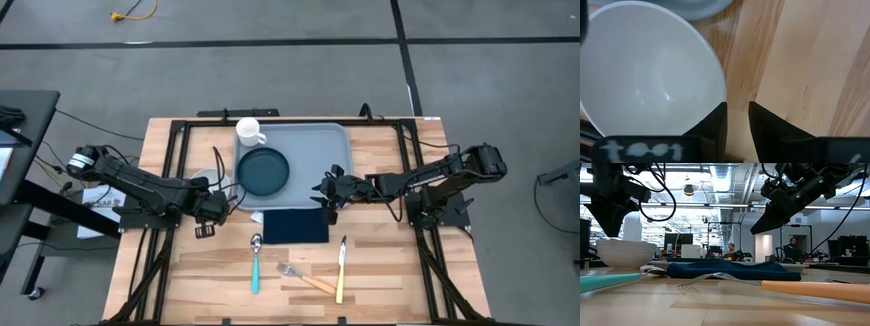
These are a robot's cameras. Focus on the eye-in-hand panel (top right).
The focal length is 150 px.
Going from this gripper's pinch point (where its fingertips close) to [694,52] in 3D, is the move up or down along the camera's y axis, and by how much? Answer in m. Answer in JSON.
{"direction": "up", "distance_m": 0.054}

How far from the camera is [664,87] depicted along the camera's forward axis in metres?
0.19

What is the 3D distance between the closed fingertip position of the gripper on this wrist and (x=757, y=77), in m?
0.08

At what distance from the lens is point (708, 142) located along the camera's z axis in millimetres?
38

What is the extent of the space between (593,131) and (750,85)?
25.5 cm

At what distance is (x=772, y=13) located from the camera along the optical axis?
15.9cm

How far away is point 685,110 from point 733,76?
0.242ft

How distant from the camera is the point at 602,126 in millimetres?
148

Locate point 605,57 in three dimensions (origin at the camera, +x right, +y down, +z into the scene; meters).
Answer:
(-0.122, -0.025, 0.148)

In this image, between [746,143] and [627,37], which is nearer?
[627,37]

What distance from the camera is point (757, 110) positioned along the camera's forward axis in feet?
0.29

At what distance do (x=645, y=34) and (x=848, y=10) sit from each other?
208mm

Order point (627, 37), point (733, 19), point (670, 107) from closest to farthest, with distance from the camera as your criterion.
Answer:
point (627, 37) → point (733, 19) → point (670, 107)

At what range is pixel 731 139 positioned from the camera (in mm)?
213

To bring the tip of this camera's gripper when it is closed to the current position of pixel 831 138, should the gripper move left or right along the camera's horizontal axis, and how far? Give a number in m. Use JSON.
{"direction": "right", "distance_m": 0.016}

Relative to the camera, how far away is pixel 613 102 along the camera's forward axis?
16.1 cm

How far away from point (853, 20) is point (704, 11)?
15.3 cm

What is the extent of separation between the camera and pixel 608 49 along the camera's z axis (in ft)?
0.47

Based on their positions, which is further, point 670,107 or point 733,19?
point 670,107

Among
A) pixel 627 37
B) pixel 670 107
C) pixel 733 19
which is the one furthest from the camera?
pixel 670 107

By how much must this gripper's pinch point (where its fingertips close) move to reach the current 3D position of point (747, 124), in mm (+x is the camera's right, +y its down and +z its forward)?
(19, 38, 92)

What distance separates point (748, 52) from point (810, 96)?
0.09 meters

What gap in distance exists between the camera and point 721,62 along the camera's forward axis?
0.601ft

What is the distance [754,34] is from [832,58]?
0.299 feet

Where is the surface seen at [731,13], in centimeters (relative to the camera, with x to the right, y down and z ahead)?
(0.6, -7.9, 16.6)

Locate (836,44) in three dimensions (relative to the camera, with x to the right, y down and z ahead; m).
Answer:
(0.119, -0.042, 0.157)

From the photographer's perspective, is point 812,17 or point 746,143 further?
point 746,143
